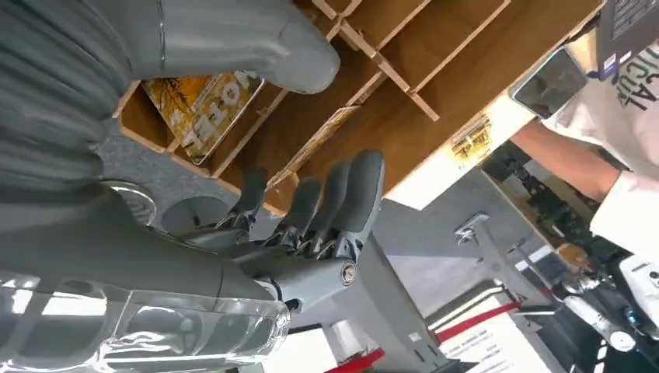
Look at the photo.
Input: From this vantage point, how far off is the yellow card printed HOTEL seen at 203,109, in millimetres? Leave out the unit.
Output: 155
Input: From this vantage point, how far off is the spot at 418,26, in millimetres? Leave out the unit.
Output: 178
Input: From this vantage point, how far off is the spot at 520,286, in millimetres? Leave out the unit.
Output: 3017
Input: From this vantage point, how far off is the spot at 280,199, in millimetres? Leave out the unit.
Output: 211
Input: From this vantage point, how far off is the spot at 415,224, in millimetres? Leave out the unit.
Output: 2816
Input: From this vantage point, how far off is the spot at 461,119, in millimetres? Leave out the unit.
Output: 182
